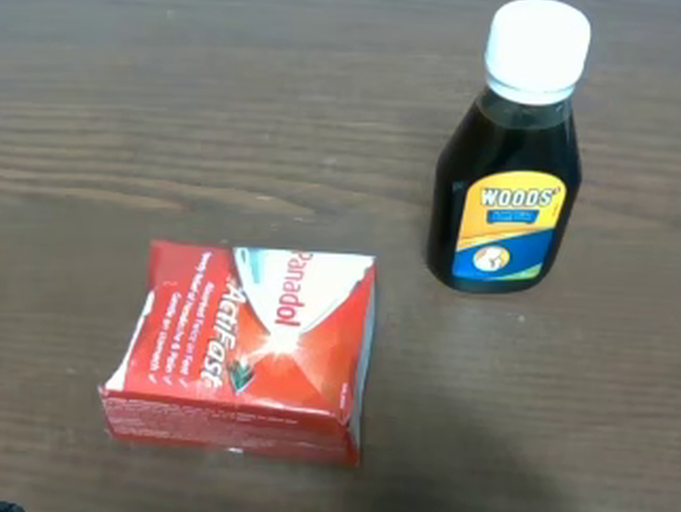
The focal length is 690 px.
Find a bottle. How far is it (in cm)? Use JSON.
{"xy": [508, 172], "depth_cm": 23.4}
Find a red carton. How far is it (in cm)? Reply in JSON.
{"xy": [240, 375], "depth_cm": 21.9}
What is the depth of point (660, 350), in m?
0.264
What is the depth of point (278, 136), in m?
0.353
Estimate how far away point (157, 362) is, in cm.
22.1
